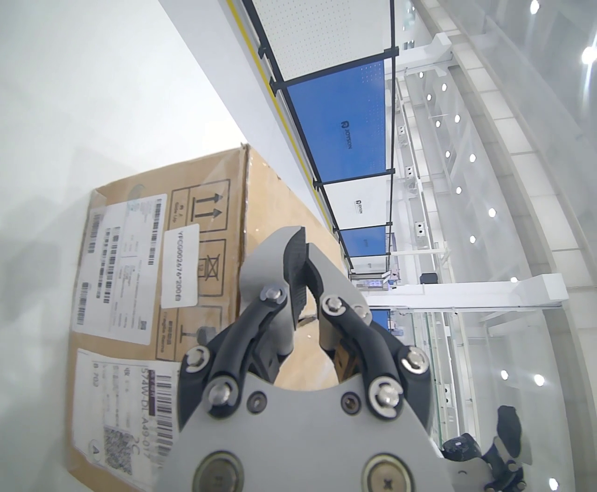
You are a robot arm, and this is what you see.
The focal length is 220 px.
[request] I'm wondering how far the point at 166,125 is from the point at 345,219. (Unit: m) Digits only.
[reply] 4.14
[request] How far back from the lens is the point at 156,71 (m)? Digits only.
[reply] 0.25
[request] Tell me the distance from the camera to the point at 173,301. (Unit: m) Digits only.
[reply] 0.13
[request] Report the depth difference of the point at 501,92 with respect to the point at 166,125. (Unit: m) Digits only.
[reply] 4.08
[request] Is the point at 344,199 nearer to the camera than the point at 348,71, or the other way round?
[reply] point at 348,71
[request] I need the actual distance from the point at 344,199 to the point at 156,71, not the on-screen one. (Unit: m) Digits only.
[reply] 3.62
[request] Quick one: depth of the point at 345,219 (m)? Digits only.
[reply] 4.27
